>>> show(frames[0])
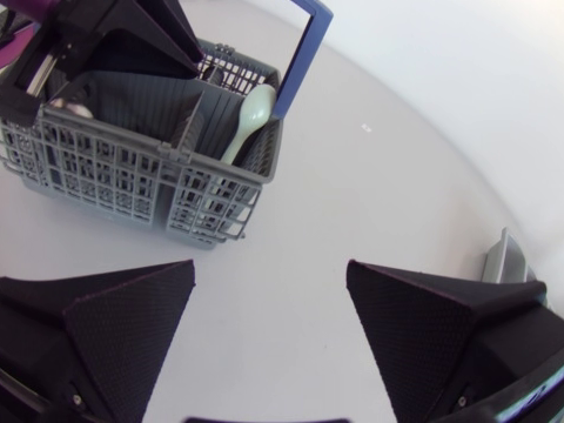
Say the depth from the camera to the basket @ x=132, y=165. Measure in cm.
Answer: 15.5 centimetres.
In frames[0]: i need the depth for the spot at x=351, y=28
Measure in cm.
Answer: 59.1 centimetres.
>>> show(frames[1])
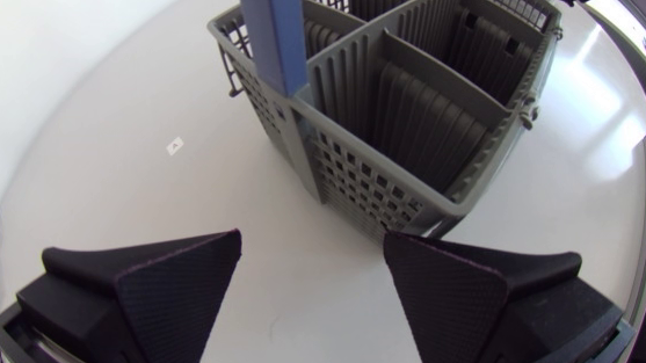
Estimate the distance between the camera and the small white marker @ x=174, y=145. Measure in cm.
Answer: 23.0 centimetres.
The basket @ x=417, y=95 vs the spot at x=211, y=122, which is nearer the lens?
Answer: The basket @ x=417, y=95.
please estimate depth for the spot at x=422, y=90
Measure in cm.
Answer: 12.8 centimetres.
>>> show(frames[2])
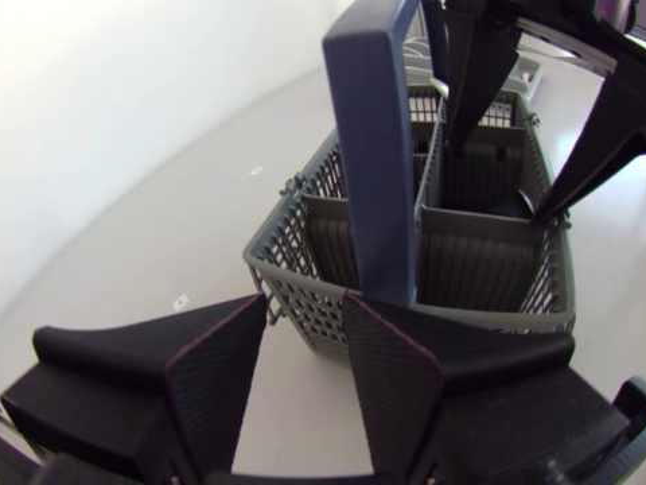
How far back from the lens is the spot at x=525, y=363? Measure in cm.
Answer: 3.8 centimetres.
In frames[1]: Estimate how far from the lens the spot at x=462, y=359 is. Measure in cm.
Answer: 5.2 centimetres.
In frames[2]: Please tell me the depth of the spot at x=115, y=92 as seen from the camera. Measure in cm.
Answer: 44.0 centimetres.
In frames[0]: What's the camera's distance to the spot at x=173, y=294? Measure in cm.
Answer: 8.5 centimetres.
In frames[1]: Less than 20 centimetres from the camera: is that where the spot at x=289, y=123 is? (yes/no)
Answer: Yes.
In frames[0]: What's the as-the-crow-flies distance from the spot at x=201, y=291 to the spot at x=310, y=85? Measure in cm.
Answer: 42.6 centimetres.
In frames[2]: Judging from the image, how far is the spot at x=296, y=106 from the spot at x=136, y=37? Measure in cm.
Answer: 38.0 centimetres.
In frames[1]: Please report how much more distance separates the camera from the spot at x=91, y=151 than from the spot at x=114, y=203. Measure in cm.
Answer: 3.5 centimetres.
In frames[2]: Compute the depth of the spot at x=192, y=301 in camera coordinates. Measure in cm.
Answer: 29.2 centimetres.
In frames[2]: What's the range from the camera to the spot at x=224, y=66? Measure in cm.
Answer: 59.9 centimetres.
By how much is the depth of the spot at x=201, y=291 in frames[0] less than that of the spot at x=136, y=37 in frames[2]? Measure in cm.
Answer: 20.0 centimetres.
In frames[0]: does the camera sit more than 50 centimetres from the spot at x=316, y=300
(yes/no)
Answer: No.
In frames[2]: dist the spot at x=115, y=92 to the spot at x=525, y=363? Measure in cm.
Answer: 66.8 centimetres.
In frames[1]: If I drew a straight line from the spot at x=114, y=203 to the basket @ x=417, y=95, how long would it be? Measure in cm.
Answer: 28.9 centimetres.
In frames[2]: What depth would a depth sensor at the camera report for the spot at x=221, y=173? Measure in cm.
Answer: 47.1 centimetres.
